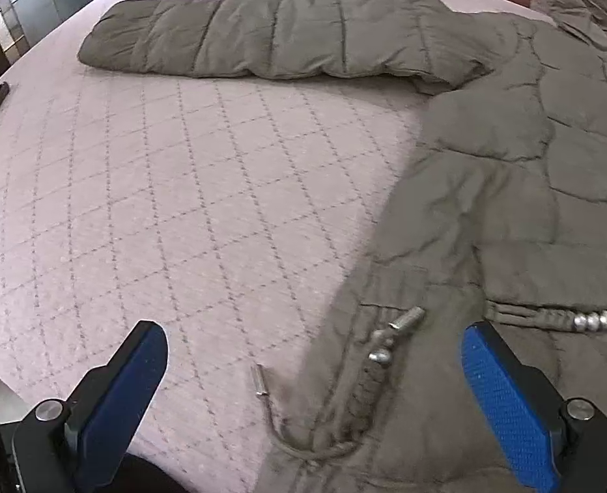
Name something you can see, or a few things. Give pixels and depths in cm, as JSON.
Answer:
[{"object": "quilted pink bed", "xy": [161, 197], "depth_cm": 26.6}]

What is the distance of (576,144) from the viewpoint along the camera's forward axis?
25.6 centimetres

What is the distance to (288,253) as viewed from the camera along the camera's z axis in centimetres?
24.0

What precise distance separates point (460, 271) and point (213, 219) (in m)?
0.15

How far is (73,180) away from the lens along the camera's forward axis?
27.7 centimetres

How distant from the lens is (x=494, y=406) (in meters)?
0.09

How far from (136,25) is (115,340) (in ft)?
1.08

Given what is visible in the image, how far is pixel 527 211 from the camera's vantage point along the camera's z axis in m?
0.22

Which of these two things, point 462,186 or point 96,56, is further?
point 96,56

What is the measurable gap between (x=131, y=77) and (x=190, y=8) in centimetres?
10.7

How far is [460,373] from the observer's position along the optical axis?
0.532 feet

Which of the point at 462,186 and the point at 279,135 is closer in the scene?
the point at 462,186

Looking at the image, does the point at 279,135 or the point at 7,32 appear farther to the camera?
the point at 7,32

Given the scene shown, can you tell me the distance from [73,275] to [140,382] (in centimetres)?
18.0

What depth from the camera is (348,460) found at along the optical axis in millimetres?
155

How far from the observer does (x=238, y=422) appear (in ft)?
0.64

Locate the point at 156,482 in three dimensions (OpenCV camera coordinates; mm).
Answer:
(-78, 127, 176)

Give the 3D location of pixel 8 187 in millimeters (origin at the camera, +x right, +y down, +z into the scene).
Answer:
(-260, -46, 277)
